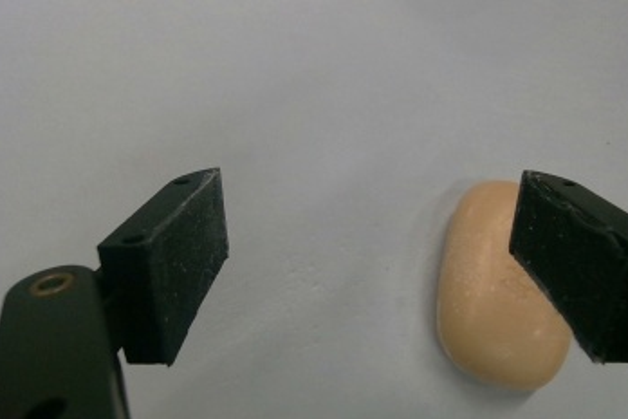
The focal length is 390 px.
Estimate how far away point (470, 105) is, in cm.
23.1
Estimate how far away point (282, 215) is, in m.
0.189
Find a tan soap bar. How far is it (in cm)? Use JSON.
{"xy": [506, 335], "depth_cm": 15.3}
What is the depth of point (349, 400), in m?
0.158
